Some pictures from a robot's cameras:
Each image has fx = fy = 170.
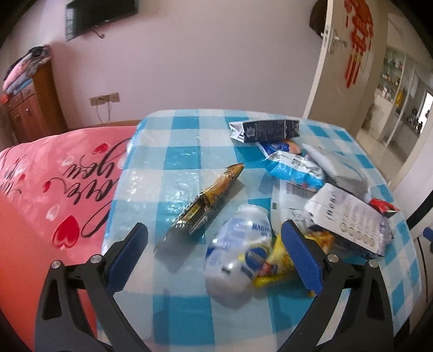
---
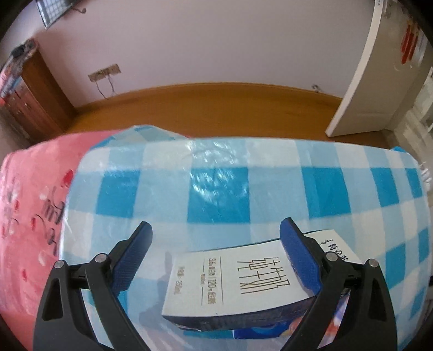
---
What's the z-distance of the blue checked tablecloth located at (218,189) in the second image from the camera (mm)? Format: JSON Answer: {"answer_mm": 155}
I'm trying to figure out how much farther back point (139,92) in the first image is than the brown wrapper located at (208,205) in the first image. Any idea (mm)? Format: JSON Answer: {"answer_mm": 993}
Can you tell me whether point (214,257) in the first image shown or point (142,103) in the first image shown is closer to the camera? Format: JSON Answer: {"answer": "point (214,257) in the first image shown"}
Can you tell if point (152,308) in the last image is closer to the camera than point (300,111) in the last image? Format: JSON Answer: {"answer": true}
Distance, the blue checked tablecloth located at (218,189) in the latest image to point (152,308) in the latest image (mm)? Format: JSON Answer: {"answer_mm": 131}
